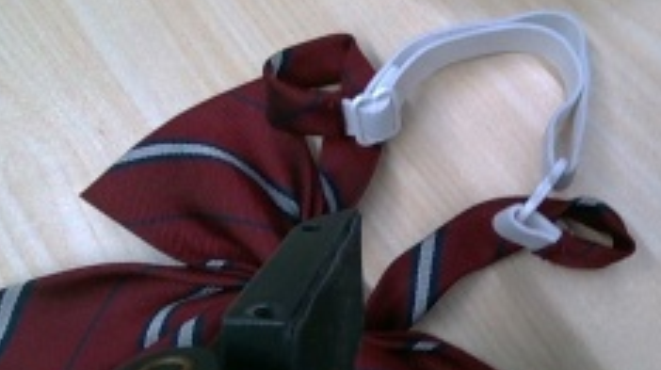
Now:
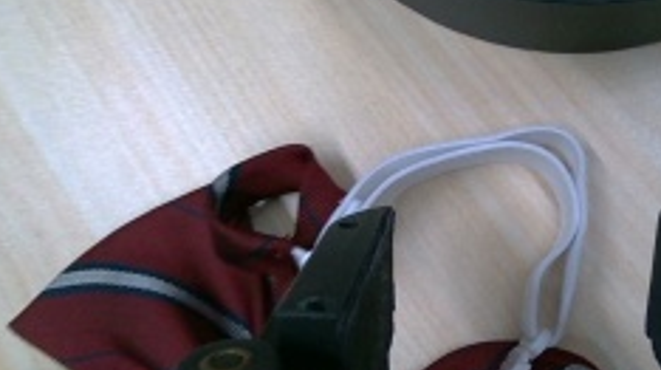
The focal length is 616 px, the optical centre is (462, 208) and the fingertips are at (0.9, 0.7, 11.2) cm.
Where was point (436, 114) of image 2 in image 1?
[453, 16]
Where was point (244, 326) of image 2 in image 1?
[289, 195]
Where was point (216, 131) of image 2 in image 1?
[263, 38]
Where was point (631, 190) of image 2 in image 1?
[624, 68]
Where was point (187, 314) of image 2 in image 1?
[242, 177]
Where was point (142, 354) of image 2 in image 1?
[202, 211]
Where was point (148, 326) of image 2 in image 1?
[208, 186]
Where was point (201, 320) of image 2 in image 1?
[253, 184]
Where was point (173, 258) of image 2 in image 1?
[228, 134]
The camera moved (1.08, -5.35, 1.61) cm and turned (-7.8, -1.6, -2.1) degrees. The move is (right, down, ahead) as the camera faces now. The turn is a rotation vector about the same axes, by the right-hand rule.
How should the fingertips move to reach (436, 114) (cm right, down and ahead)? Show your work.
Same point in image 1: (453, 16)
Lens distortion: small
Without the rotation = (453, 16) rotated by (7.8, 1.6, 2.1) degrees = (479, -81)
Disparity in y = -81 - 114 = -195 px
Pixels from centre = -81 - 208 = -289 px
Depth = (focal length · move down - pixels from centre · move ahead) / disparity = (616 · (-5.35) - (-289) · 1.61) / (-195) = (-3295.6 - (-465.29)) / (-195) = -2830.31 / (-195) = 14.5 cm
Right of the camera = (x - centre x) · depth / focal length = (436 - 462) · 14.5 / 616 = -0.6 cm
Down from the camera = (y - centre y) · depth / focal length = (114 - 208) · 14.5 / 616 = -2.2 cm
From the fingertips = (right, down, depth) - fingertips = (-0.6, -2.2, 14.5) - (0.9, 0.7, 11.2) = (-1.5, -2.9, 3.3) cm
If I closed now, would that point be between the fingertips? no
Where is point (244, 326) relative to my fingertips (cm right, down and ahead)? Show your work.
Same point in image 1: (289, 195)
Lens distortion: small
Without the rotation = (289, 195) rotated by (7.8, 1.6, 2.1) degrees = (307, 105)
Disparity in y = 105 - 326 = -221 px
Pixels from centre = 105 - 208 = -103 px
Depth = (focal length · move down - pixels from centre · move ahead) / disparity = (616 · (-5.35) - (-103) · 1.61) / (-221) = (-3295.6 - (-165.83)) / (-221) = -3129.77 / (-221) = 14.2 cm
Right of the camera = (x - centre x) · depth / focal length = (244 - 462) · 14.2 / 616 = -5.0 cm
Down from the camera = (y - centre y) · depth / focal length = (326 - 208) · 14.2 / 616 = 2.7 cm
From the fingertips = (right, down, depth) - fingertips = (-5.0, 2.7, 14.2) - (0.9, 0.7, 11.2) = (-5.9, 2.0, 3.0) cm
If I closed now, would that point be between the fingertips? no
